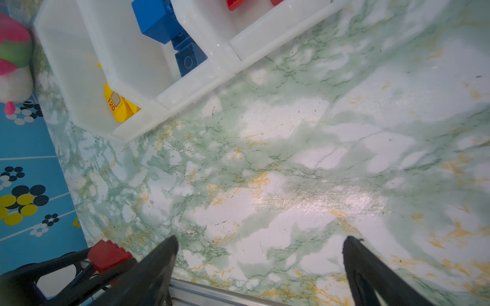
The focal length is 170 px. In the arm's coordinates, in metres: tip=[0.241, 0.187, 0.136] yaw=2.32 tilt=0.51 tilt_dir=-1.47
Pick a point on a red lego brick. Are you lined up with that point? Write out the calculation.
Red lego brick: pixel (108, 255)
Going straight down, the gripper lands at: (298, 176)
Offset right in the image ~ -0.181 m
Offset up in the image ~ -0.073 m
Image right, in the arm's axes = (cos(yaw), sin(yaw)) = (cos(2.32), sin(2.32)) = (-0.681, 0.732)
Image up, in the arm's axes = (-sin(yaw), cos(yaw)) = (-0.732, -0.681)
Move = offset right * image right + offset up * image up = -0.181 * (-0.681, 0.732) + (-0.073) * (-0.732, -0.681) = (0.177, -0.083) m
Goal = tip + move = (0.241, 0.187) + (0.177, -0.083) = (0.418, 0.104) m
Distance to move = sqrt(0.177**2 + (-0.083)**2) = 0.195 m
Lined up (within 0.02 m)? 0.195 >= 0.02, so no
